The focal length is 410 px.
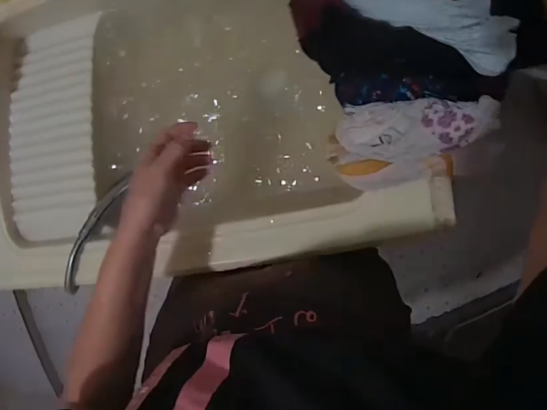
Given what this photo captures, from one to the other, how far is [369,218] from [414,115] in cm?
16.3

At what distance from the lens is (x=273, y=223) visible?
1.859 ft

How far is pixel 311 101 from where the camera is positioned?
62.3 centimetres

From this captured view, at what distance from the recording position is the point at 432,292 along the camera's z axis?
1.359 metres

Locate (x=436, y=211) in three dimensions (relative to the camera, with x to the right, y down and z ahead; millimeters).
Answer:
(223, 11, 535)

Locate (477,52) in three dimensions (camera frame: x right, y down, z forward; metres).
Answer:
(0.241, -0.182, 0.420)

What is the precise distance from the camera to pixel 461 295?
1340mm

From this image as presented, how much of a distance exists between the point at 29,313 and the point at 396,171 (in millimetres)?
1482

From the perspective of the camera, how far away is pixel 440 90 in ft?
1.561

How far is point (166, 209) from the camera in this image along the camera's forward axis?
431 mm

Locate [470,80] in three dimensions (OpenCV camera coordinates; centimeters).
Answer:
(25.6, -16.2, 47.5)

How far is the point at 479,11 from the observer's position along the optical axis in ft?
1.353

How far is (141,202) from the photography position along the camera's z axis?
0.397 meters

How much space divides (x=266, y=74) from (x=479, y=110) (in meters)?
0.332

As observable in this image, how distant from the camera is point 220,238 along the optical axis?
573mm
